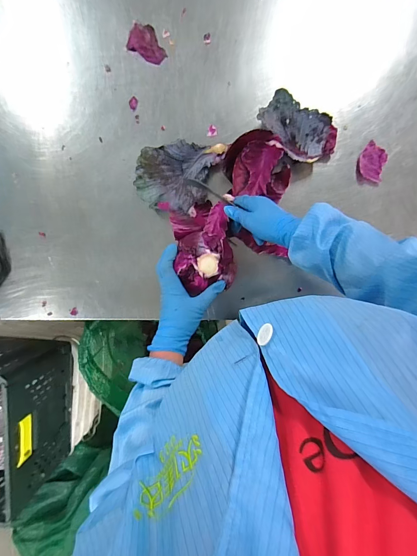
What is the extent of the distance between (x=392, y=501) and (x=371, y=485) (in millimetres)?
11

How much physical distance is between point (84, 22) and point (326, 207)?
2.092ft

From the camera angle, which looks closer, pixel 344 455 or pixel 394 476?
pixel 394 476

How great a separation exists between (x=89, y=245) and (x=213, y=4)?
54.7 centimetres

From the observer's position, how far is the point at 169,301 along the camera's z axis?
0.49 m

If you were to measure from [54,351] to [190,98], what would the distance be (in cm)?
82.7

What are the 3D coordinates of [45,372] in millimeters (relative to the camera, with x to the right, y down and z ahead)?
(-488, 284, 895)

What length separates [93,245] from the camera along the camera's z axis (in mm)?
654

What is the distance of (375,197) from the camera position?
596 mm

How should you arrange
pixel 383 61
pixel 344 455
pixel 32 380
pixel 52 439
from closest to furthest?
pixel 344 455, pixel 383 61, pixel 32 380, pixel 52 439

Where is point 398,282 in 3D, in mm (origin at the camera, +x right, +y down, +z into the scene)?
(212, 5, 337)

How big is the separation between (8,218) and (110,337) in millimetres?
445

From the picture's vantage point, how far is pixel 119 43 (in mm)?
617

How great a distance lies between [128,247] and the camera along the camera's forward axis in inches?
25.38

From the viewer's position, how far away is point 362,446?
0.567 ft

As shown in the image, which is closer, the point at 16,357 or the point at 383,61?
the point at 383,61

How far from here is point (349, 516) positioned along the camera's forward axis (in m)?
0.16

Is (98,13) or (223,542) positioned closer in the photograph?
(223,542)

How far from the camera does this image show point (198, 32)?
601mm

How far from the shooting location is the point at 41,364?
869 mm

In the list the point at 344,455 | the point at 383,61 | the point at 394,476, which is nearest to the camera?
the point at 394,476

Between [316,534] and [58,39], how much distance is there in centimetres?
89.1

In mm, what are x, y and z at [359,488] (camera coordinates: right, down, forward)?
(85, 119, 169)
